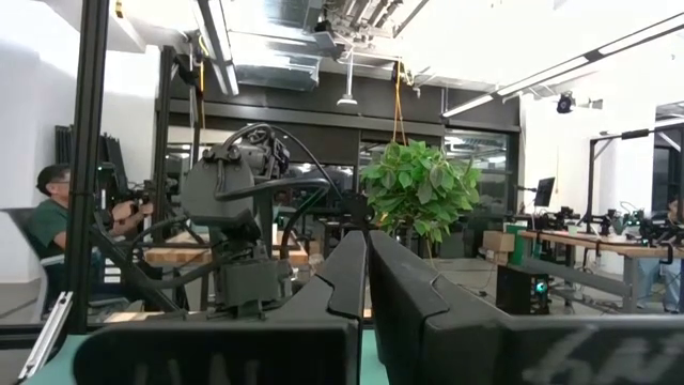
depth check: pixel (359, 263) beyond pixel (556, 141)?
No.
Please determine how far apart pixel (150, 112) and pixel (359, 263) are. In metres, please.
Approx. 4.35 metres.
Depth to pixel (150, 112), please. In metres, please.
Approx. 3.80 metres.
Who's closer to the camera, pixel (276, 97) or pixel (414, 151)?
Pixel (414, 151).
